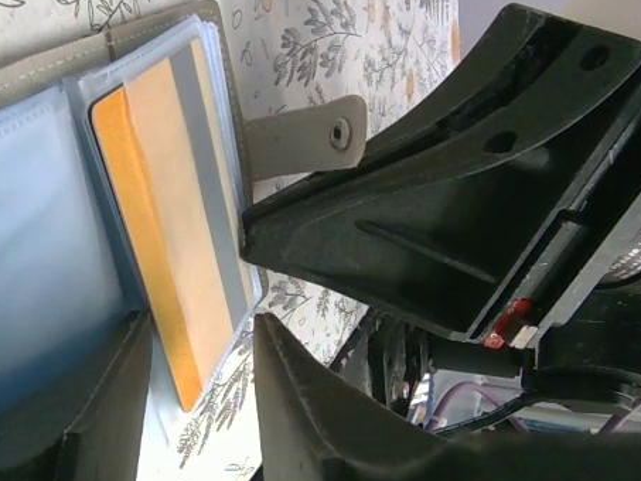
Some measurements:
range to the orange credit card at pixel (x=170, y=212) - 14.7 centimetres
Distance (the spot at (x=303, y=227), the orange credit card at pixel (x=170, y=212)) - 4.8 centimetres
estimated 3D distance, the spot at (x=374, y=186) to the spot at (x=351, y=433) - 11.5 centimetres
